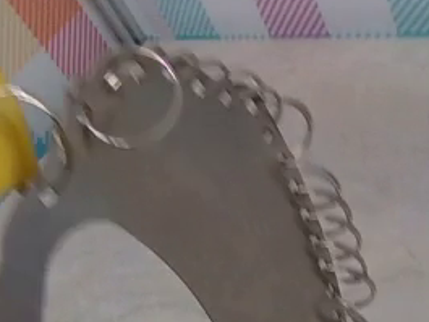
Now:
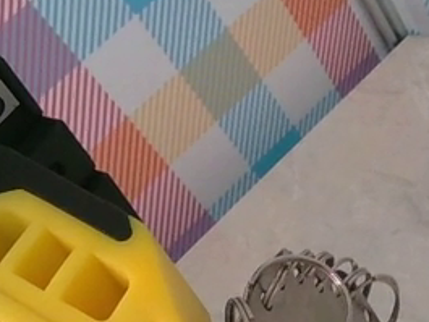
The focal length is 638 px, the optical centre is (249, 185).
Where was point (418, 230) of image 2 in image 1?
hidden
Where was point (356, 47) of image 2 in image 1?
[97, 55]
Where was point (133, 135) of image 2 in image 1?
out of view
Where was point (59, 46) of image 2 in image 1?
out of view
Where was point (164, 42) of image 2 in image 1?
out of view
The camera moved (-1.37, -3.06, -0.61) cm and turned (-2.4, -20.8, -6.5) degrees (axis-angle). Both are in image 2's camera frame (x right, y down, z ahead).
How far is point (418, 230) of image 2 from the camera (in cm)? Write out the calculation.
In image 1: hidden, so can't triangulate
Depth by eye: about 60.1 cm
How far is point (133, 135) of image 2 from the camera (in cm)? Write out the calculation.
In image 1: out of view, so can't triangulate
Depth by eye: about 80.3 cm
